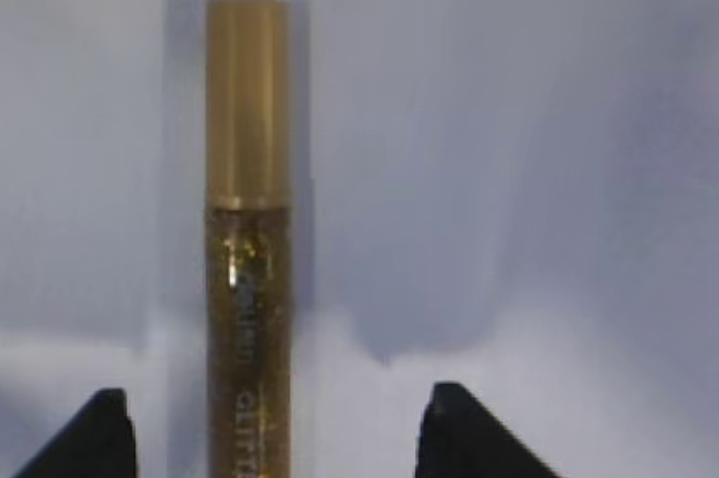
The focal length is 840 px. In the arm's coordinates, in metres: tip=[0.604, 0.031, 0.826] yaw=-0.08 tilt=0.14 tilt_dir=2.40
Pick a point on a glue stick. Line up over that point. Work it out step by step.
Glue stick: pixel (246, 334)
Spot straight below the gripper: (281, 355)
Error right in the image ≈ -0.006 m
Error up in the image ≈ 0.004 m
Image right, in the arm's axes = (cos(yaw), sin(yaw)) = (cos(-0.08), sin(-0.08)) = (0.997, -0.080)
Image up, in the arm's axes = (-sin(yaw), cos(yaw)) = (0.080, 0.997)
Move = error right * image right + error up * image up = -0.006 * (0.997, -0.080) + 0.004 * (0.080, 0.997) = (-0.006, 0.004) m
Target = tip + move = (0.604, 0.031) + (-0.006, 0.004) = (0.598, 0.035) m
Distance to move = sqrt((-0.006)^2 + 0.004^2) = 0.007 m
Already lined up (within 0.02 m)? 0.007 < 0.02, so yes
